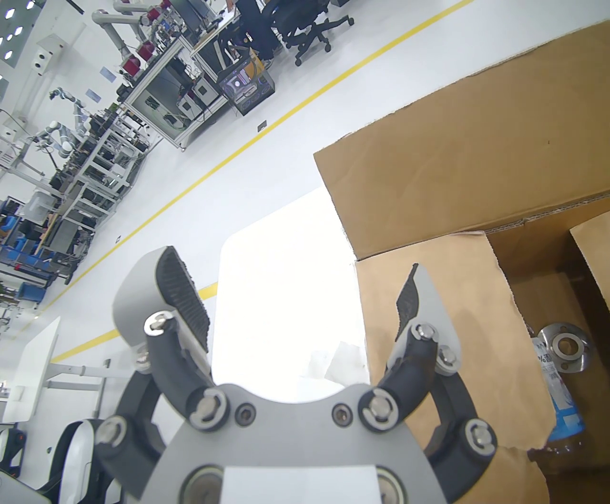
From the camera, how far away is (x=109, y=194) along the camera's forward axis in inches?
149.83

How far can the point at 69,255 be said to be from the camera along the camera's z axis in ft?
12.602

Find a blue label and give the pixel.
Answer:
[560,401]

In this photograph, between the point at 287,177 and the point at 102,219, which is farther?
the point at 102,219

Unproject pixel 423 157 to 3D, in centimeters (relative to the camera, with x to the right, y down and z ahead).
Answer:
(11.4, -8.8, 20.1)

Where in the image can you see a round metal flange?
(565, 346)

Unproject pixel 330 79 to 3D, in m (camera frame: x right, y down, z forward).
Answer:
(0.280, -1.497, 1.893)

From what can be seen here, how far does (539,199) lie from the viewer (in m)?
0.172

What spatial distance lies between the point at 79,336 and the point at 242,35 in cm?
409.9

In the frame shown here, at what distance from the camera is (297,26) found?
2.121 meters

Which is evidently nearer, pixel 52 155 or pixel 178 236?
pixel 178 236

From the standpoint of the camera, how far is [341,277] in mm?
433

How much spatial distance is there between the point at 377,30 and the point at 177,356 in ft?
9.030

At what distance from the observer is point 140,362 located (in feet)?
0.253

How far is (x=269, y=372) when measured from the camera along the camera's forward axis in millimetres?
436

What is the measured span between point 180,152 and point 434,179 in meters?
3.752

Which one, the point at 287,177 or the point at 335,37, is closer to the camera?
the point at 287,177

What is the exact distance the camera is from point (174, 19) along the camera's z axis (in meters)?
2.264

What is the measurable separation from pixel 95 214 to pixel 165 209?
98.76 inches
